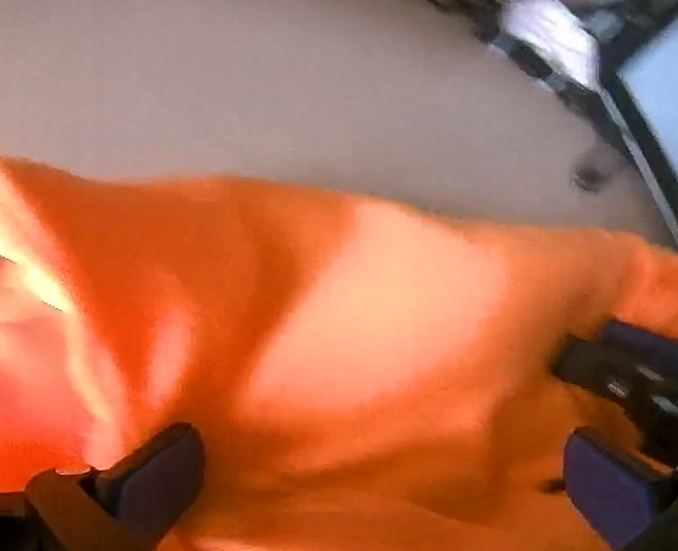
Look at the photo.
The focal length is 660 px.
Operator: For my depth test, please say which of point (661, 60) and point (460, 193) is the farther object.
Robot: point (661, 60)
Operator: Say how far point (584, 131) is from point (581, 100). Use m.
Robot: 0.024
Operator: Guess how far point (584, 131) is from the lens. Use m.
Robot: 0.447
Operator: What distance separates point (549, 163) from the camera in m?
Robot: 0.392
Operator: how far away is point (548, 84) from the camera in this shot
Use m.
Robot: 0.441
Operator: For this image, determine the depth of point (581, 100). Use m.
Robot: 0.450
